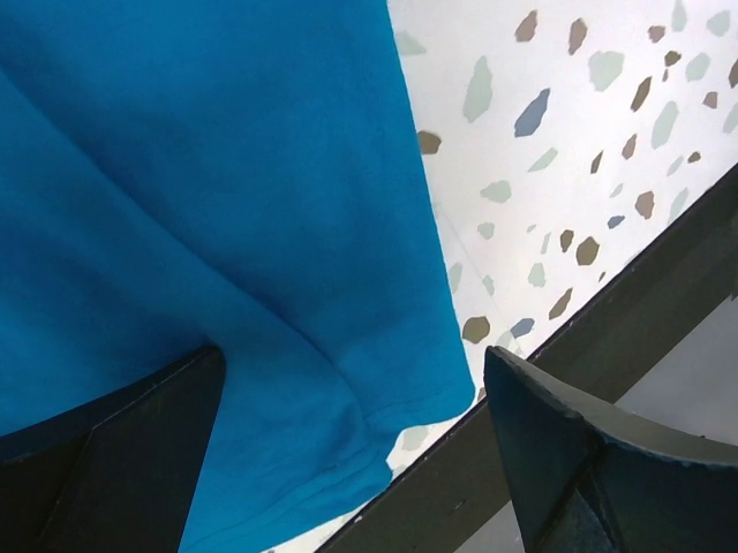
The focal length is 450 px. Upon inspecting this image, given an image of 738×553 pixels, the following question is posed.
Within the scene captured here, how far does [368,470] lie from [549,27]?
0.194 meters

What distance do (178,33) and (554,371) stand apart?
0.243 meters

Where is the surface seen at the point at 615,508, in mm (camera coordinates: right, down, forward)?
(37, 36, 70)

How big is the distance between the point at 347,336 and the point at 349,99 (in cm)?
8.2

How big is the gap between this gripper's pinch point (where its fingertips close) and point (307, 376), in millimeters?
24

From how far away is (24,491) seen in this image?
6.3 centimetres

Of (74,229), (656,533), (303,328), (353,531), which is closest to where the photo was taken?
(656,533)

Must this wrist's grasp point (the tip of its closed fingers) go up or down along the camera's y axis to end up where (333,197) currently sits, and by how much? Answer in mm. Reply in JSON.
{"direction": "up", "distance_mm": 50}

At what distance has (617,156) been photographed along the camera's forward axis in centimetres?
20.0

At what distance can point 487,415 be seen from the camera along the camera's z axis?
249 mm

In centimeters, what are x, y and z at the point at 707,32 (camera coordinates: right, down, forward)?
(14.1, -10.5, 18.9)

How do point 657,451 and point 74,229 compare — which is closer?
point 657,451

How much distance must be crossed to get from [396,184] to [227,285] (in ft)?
0.199

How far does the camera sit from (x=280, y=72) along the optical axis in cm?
11.6

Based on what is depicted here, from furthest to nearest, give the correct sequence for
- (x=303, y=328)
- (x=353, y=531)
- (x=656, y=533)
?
1. (x=353, y=531)
2. (x=303, y=328)
3. (x=656, y=533)

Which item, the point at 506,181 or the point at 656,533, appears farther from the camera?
the point at 506,181

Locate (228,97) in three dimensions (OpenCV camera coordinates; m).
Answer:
(-0.037, -0.046, 0.113)

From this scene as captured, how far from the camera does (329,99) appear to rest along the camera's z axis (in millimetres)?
125

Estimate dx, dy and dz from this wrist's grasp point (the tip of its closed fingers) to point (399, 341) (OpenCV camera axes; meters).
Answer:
(0.017, 0.000, 0.028)

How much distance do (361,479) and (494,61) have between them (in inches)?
7.13

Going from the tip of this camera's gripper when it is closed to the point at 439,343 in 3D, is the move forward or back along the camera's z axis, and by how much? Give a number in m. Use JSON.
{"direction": "forward", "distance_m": 0.036}

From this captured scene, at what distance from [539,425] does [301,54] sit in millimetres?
108

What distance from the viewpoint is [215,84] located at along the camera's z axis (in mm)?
110

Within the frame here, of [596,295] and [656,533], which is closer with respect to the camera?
[656,533]

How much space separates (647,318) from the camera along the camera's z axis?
28.2cm

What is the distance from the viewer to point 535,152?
176 millimetres

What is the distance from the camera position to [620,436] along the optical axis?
7.6 cm
